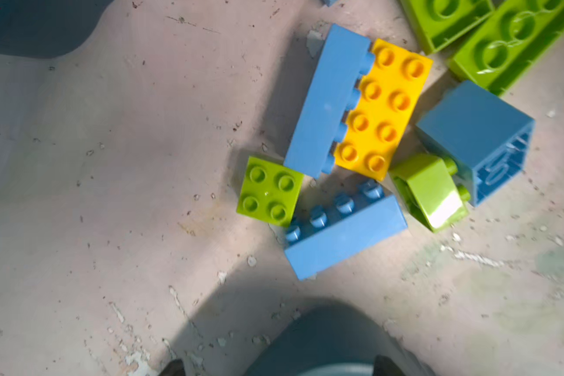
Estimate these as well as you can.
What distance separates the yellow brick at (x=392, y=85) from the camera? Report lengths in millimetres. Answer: 157
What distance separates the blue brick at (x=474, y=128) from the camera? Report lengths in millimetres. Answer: 143
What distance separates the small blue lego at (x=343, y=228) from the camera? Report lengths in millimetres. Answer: 157
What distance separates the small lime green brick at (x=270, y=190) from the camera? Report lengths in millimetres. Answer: 165
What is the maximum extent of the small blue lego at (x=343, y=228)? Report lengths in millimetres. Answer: 64
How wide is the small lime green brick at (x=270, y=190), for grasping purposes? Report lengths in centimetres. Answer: 3.2
